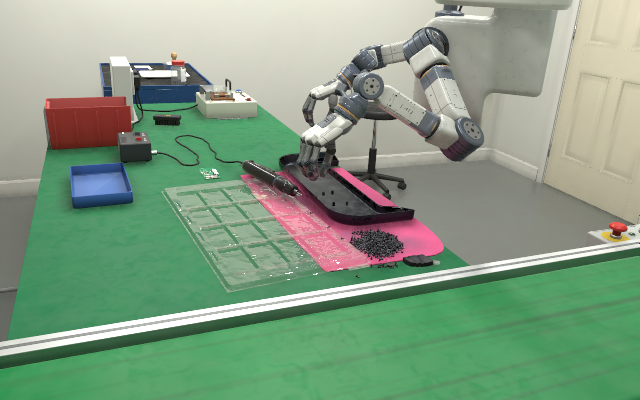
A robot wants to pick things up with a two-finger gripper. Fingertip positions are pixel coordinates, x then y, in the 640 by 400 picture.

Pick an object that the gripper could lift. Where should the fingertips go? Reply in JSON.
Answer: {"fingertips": [[404, 269], [426, 253]]}

